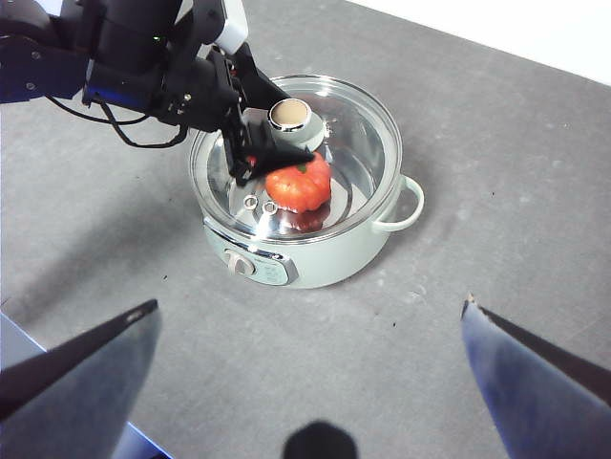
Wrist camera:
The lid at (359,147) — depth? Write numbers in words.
Fifty-five centimetres.

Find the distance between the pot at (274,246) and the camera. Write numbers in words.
Forty-five centimetres.

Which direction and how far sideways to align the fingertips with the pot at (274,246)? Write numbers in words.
Four centimetres to the left.

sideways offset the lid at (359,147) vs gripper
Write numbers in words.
Six centimetres to the right.

